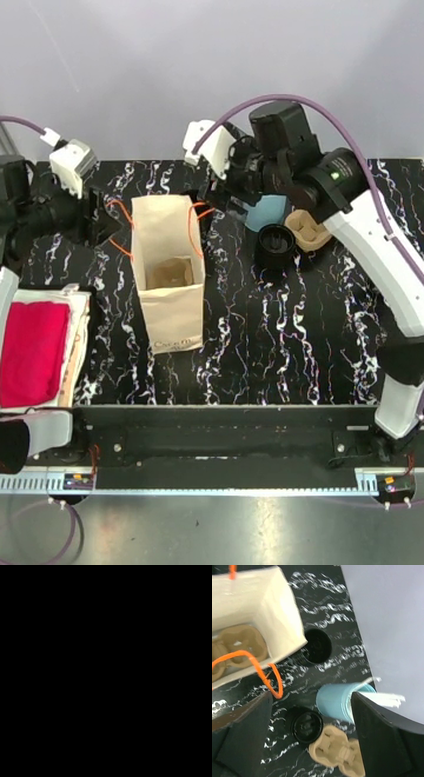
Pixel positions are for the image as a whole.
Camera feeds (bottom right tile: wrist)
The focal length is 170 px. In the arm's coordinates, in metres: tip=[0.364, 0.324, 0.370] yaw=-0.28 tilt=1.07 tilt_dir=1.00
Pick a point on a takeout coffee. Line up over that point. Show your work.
Takeout coffee: at (307, 725)
Where the gripper would land: (251, 695)
Error right in the image ≈ 0.139 m
Error up in the image ≈ -0.080 m
Image right, in the arm's axes = (cos(yaw), sin(yaw)) = (cos(-0.28), sin(-0.28)) = (0.961, -0.276)
Image up, in the arm's axes = (-sin(yaw), cos(yaw)) = (0.276, 0.961)
Move = error right · image right + error up · image up = 0.139 · (0.961, -0.276) + (-0.080) · (0.276, 0.961) = (0.111, -0.115) m
Target = tip + move = (0.364, 0.324) + (0.111, -0.115) = (0.475, 0.209) m
Distance to move = √(0.111² + (-0.115)²) = 0.160 m
Lined up before moving (within 0.02 m)? 0.160 ≥ 0.02, so no
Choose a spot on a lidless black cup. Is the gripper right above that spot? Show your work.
Lidless black cup: at (316, 645)
Where the gripper would land: (251, 695)
Error right in the image ≈ 0.152 m
Error up in the image ≈ 0.133 m
Image right, in the arm's axes = (cos(yaw), sin(yaw)) = (cos(-0.28), sin(-0.28)) = (0.961, -0.276)
Image up, in the arm's axes = (-sin(yaw), cos(yaw)) = (0.276, 0.961)
Move = error right · image right + error up · image up = 0.152 · (0.961, -0.276) + 0.133 · (0.276, 0.961) = (0.183, 0.086) m
Target = tip + move = (0.364, 0.324) + (0.183, 0.086) = (0.547, 0.410) m
Distance to move = √(0.183² + 0.086²) = 0.202 m
Lined up (within 0.02 m)? 0.202 ≥ 0.02, so no
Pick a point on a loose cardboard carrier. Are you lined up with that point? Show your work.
Loose cardboard carrier: at (335, 752)
Where the gripper would land: (251, 695)
Error right in the image ≈ 0.235 m
Error up in the image ≈ -0.167 m
Image right, in the arm's axes = (cos(yaw), sin(yaw)) = (cos(-0.28), sin(-0.28)) = (0.961, -0.276)
Image up, in the arm's axes = (-sin(yaw), cos(yaw)) = (0.276, 0.961)
Move = error right · image right + error up · image up = 0.235 · (0.961, -0.276) + (-0.167) · (0.276, 0.961) = (0.180, -0.225) m
Target = tip + move = (0.364, 0.324) + (0.180, -0.225) = (0.544, 0.099) m
Distance to move = √(0.180² + (-0.225)²) = 0.288 m
Lined up (within 0.02 m)? 0.288 ≥ 0.02, so no
